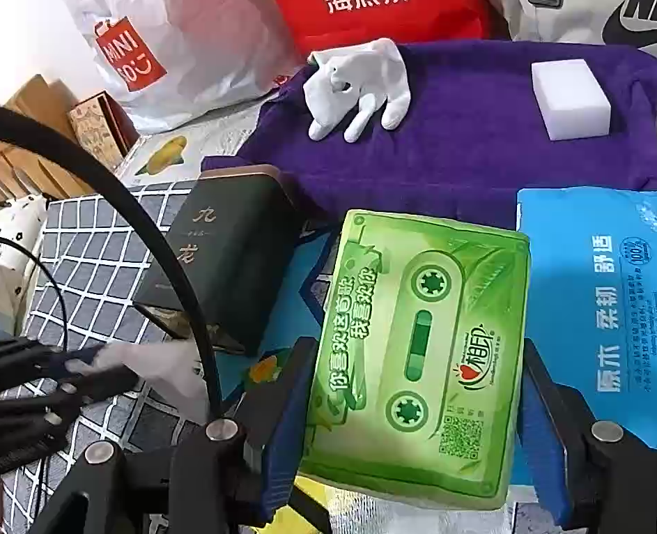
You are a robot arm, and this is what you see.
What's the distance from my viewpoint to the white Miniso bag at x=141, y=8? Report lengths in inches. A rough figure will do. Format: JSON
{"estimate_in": 15}
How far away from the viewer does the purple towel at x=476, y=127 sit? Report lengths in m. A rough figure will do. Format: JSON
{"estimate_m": 0.33}
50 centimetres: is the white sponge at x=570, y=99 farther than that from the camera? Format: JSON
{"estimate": false}
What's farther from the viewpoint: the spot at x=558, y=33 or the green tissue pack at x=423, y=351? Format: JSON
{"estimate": "spot at x=558, y=33"}
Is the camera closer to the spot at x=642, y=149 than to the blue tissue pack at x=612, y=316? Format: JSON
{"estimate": false}
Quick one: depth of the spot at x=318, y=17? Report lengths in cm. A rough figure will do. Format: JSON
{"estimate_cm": 42}
